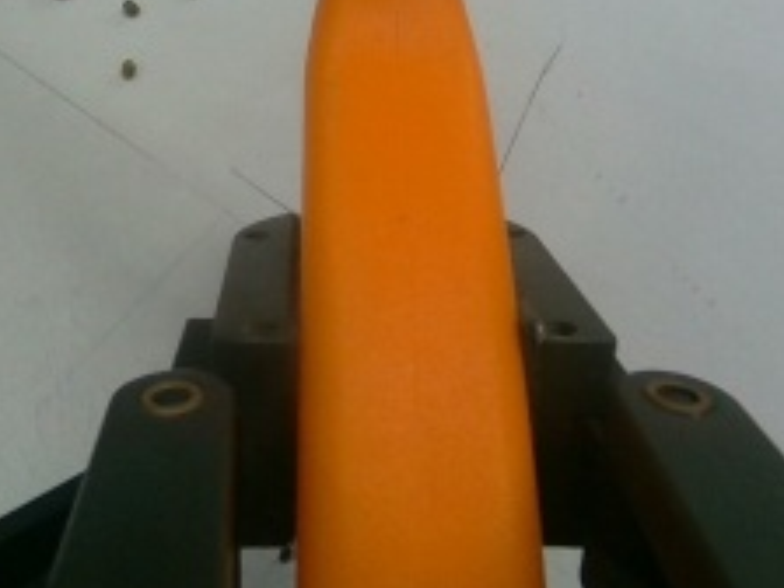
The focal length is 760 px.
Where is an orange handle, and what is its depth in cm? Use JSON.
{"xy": [418, 509], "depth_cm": 6.9}
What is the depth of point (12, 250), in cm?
19.4
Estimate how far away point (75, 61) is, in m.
0.225
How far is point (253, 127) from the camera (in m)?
0.216
